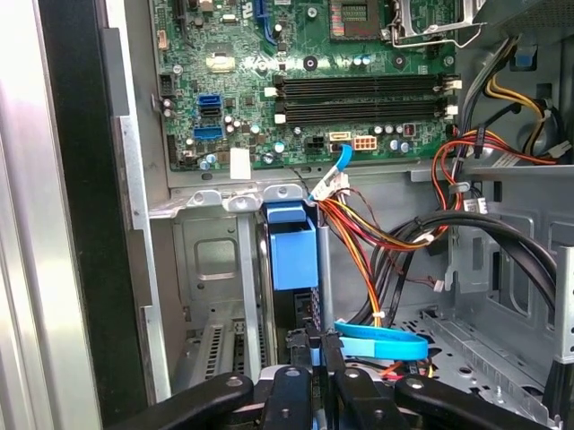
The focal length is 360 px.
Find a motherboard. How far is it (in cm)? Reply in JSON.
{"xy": [290, 81], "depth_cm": 28.3}
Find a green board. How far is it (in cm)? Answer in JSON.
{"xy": [231, 63], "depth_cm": 28.3}
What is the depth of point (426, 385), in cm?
10.2
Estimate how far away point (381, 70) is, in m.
0.30
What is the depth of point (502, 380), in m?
0.23
